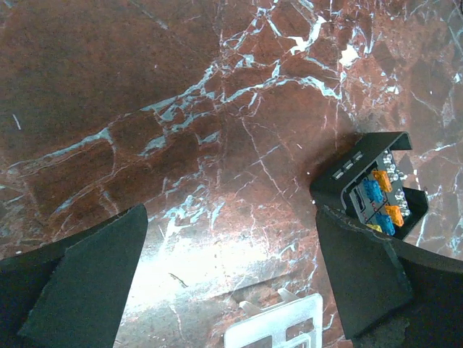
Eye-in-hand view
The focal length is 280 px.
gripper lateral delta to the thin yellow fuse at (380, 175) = Right 12.1 cm.
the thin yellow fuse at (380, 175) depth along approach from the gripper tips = 5.8 cm.
